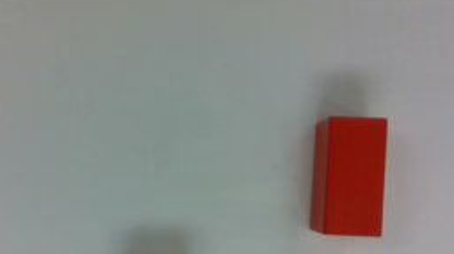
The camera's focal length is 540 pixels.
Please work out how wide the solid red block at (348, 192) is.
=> approx. 3.4 centimetres
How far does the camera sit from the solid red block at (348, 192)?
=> approx. 27.1 centimetres
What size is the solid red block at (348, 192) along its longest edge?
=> approx. 5.7 centimetres
